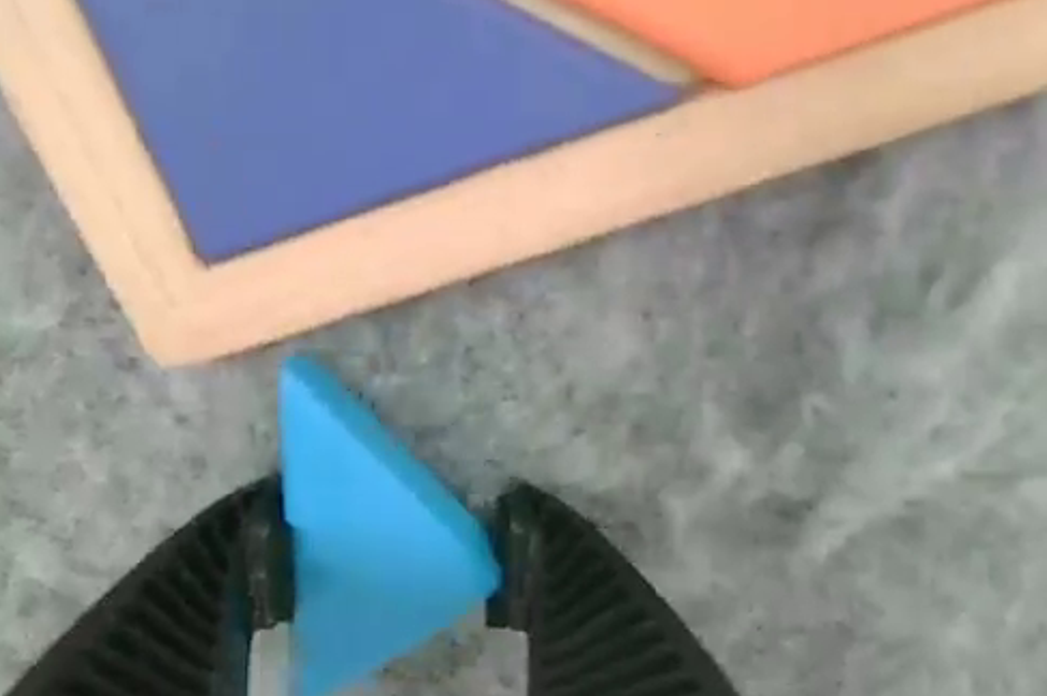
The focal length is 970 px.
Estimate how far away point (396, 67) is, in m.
0.091
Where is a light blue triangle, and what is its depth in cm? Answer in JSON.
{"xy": [375, 561], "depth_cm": 11.2}
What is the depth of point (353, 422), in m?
0.110
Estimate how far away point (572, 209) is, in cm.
9.9
